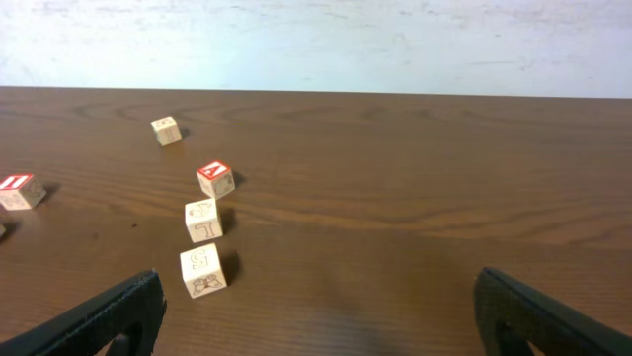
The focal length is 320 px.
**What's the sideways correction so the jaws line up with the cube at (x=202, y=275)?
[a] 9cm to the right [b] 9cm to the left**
b

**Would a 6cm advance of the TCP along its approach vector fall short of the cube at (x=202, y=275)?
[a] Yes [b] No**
a

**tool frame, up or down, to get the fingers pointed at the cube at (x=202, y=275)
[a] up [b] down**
b

